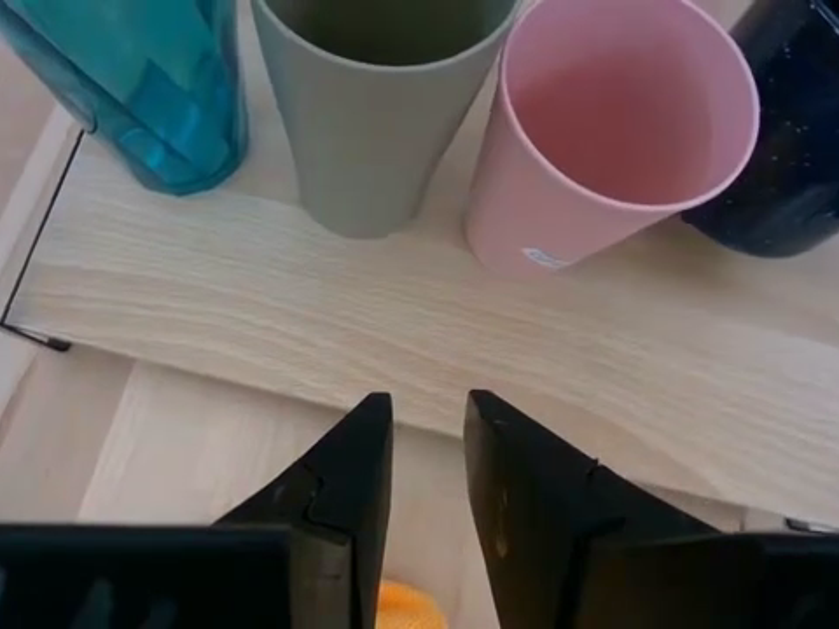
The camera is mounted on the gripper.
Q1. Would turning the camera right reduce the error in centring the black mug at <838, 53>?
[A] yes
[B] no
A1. A

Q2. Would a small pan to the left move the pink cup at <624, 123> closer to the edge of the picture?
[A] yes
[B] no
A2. A

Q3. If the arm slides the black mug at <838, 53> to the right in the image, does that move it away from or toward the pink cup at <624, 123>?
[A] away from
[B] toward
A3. A

